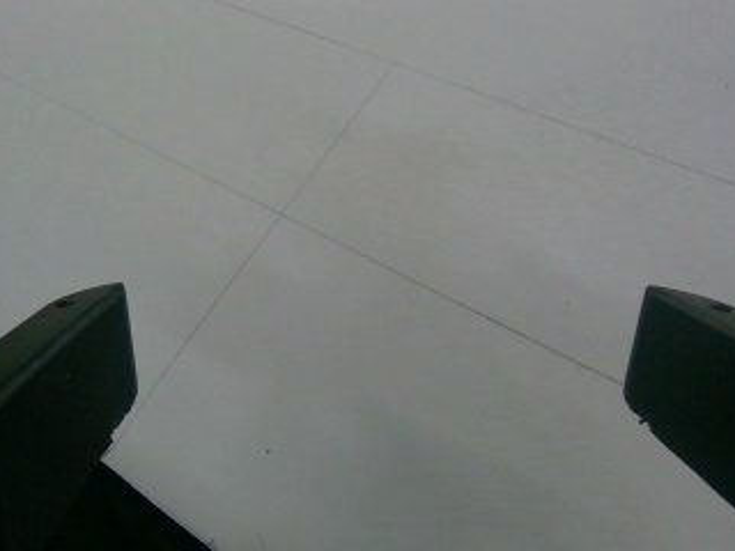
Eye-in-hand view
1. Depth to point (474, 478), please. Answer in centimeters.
Approx. 15.7 cm
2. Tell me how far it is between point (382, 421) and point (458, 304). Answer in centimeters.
Approx. 4.9 cm
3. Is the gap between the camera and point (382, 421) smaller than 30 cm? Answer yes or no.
Yes
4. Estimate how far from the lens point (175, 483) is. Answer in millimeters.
Approx. 159 mm
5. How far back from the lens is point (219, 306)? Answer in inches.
Approx. 7.3 in
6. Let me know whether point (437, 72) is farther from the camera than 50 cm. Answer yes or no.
No
